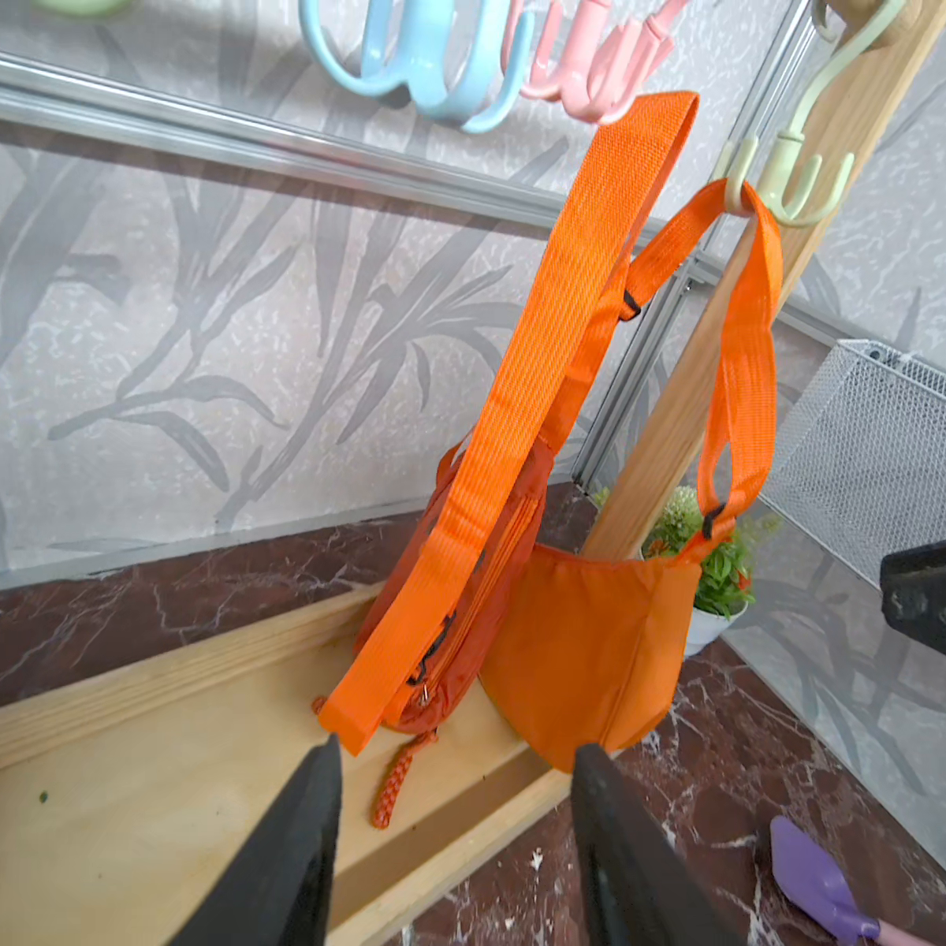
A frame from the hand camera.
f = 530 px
In the gripper's forward direction, the gap from the tips to the brighter orange bag at <588, 646> measures 0.269 metres.
The axial distance from the jaws to the green hook at <785, 181> is 0.296 metres.
The side-to-side move that centers the gripper on the green hook at <785, 181> is 0.199 metres to the right.
To line the gripper up with the brighter orange bag at <588, 646>, it needs to move 0.110 metres to the right.
In my own camera frame, to point at the green hook at <785, 181> I have to go up.
